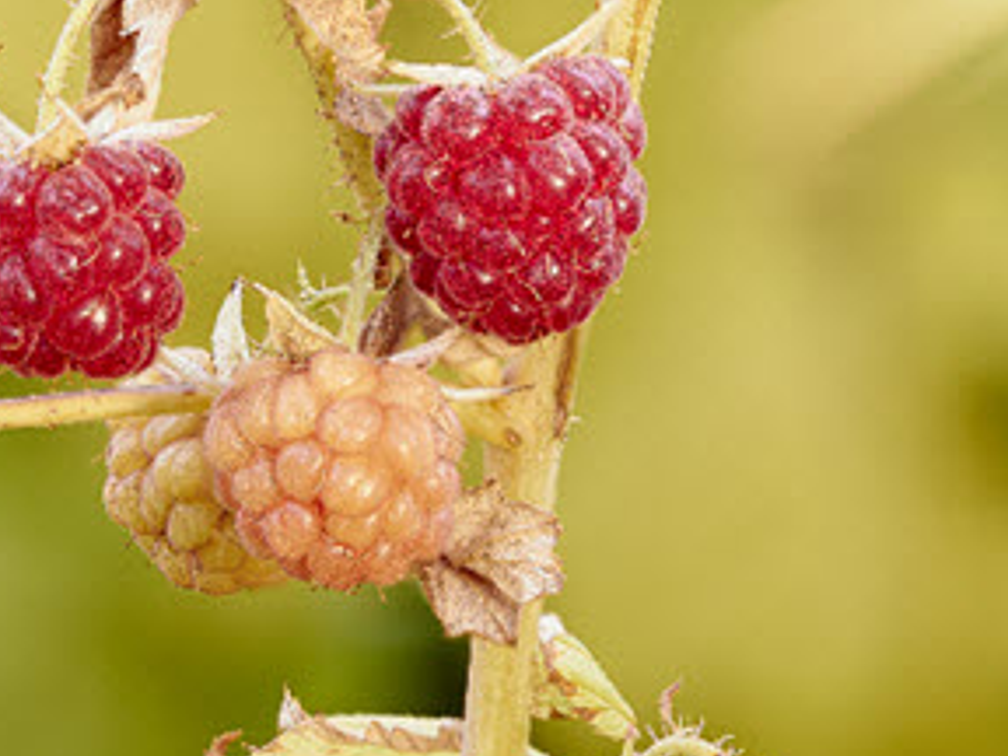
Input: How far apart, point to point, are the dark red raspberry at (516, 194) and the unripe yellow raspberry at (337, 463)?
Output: 2.0 cm.
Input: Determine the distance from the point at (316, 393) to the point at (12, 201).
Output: 2.4 cm.
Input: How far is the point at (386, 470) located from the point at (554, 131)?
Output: 2.4 cm.
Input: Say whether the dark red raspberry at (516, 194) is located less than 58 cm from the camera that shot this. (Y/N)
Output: Y.
